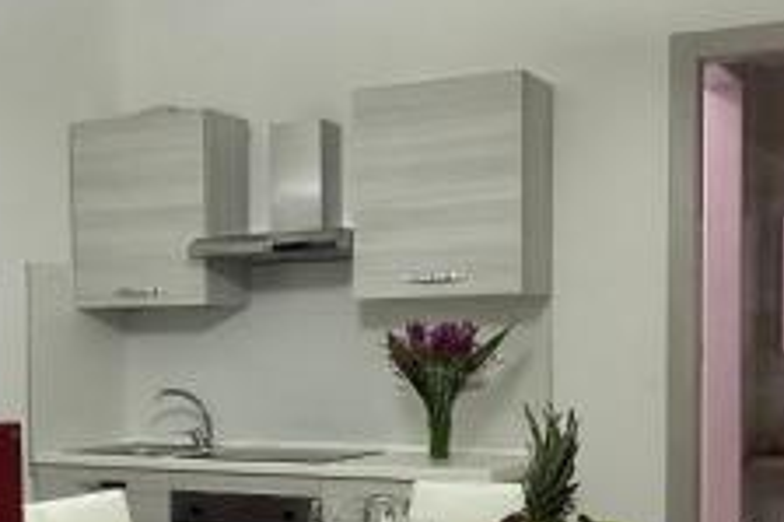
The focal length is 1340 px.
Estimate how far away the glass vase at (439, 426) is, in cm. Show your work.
Endpoints: (439, 397), (439, 462)
Real size ≈ 22.0 cm
Size in pixels = 462 - 397 = 65 px
Distance from the camera = focal length · real size / size in pixels = 1340 · 22.0 / 65 = 453.5 cm
